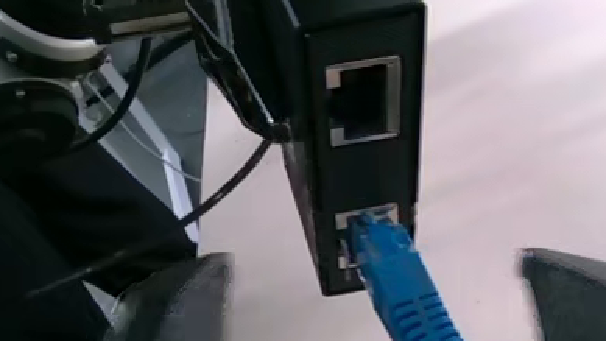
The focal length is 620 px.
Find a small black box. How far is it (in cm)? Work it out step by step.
Pixel: (346, 21)
Opposite edges: (286, 111), (420, 90)
Span in the image = √((420 - 286)² + (111 - 90)²) = 136 px
True span ≈ 2.3 cm
Distance from the camera = focal length × true span / span in the image = 620 × 2.3 / 136 = 10.5 cm
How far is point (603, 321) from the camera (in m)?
0.076
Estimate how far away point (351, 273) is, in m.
0.131
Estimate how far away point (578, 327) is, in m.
0.085
